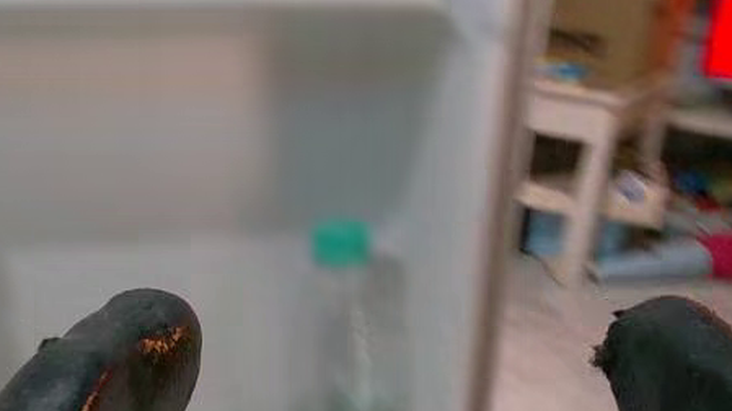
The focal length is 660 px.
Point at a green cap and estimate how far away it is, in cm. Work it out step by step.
Pixel: (338, 242)
Edges: (312, 243), (369, 243)
Span in pixels = 369 - 312 = 57 px
True span ~ 2.9 cm
Distance from the camera = focal length * true span / span in pixels = 660 * 2.9 / 57 = 33.6 cm
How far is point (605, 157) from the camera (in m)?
1.277
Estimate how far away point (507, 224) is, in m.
0.297
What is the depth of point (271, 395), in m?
0.384
